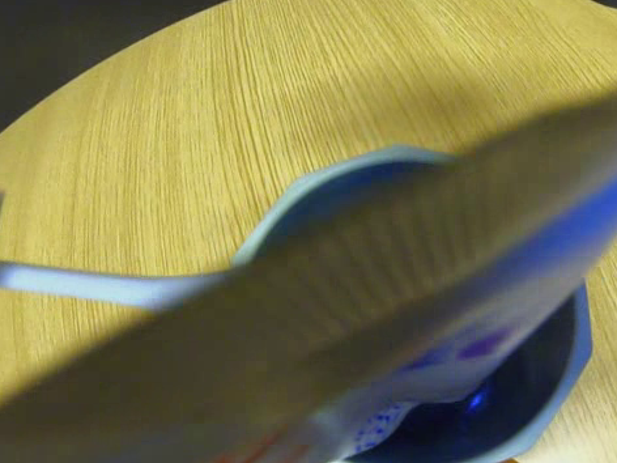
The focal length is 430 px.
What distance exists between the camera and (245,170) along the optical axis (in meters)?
0.280

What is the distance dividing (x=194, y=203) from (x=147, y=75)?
20.3 centimetres

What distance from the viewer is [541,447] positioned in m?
0.153

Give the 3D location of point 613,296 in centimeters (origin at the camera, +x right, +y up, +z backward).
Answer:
(15.8, -3.6, -17.4)

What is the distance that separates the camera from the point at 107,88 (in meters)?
0.388

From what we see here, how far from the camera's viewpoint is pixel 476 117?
0.249 metres

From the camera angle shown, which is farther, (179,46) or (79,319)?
(179,46)

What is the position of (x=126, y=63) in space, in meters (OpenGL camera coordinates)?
(-0.210, 0.209, -0.396)

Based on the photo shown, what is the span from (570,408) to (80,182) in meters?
0.405

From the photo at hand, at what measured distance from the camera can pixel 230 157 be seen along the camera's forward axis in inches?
11.36

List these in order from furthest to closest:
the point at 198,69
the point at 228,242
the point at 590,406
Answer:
the point at 198,69 > the point at 228,242 > the point at 590,406

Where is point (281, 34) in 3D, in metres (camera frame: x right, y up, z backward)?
(-0.034, 0.199, -0.340)

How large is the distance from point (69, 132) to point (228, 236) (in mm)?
267

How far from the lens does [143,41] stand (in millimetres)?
402

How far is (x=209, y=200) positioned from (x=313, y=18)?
0.214m

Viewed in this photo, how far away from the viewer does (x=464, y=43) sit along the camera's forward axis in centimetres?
28.3

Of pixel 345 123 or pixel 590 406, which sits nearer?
pixel 590 406

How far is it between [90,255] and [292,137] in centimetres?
17.9

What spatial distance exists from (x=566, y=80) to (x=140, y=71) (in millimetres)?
388

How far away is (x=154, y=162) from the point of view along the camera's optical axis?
31.0cm

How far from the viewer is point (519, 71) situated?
0.849 feet

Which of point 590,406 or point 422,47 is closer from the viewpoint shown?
point 590,406

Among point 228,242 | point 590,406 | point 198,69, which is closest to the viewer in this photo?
point 590,406
